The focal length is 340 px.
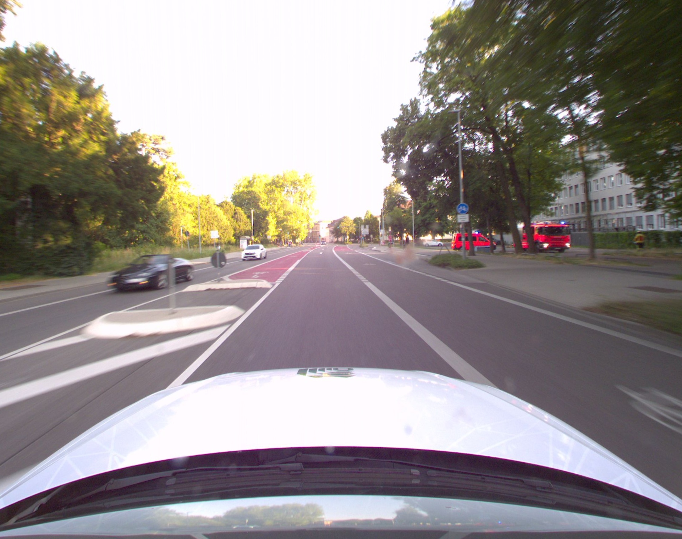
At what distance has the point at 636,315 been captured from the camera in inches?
256

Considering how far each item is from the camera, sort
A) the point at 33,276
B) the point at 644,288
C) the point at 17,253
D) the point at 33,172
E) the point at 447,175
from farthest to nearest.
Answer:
1. the point at 447,175
2. the point at 17,253
3. the point at 33,276
4. the point at 33,172
5. the point at 644,288

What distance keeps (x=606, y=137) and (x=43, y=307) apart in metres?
14.4

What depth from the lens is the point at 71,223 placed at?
697 inches

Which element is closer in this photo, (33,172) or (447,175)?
(33,172)

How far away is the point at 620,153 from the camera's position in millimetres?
6907

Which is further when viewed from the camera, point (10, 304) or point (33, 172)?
point (33, 172)

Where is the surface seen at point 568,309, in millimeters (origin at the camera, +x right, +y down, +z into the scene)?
(4899, 809, 7896)

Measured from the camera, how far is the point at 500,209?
30.9 m

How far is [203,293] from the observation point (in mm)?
10764

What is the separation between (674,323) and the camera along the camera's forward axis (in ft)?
18.3

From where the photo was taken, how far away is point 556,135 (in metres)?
7.30

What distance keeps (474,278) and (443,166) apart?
52.0ft

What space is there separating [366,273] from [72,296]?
11.5m

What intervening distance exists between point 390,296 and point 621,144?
5781mm

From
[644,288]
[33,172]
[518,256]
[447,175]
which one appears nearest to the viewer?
[644,288]

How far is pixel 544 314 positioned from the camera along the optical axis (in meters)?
7.32

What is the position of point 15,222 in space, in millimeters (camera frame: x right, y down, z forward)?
(-17866, -2546, 17644)

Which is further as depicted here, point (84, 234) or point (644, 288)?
point (84, 234)

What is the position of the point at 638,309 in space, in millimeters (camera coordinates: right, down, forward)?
(5277, 666, 6578)

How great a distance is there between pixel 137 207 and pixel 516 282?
1785 centimetres

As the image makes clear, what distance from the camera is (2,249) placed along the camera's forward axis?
1928 cm

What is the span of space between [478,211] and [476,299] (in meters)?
20.2
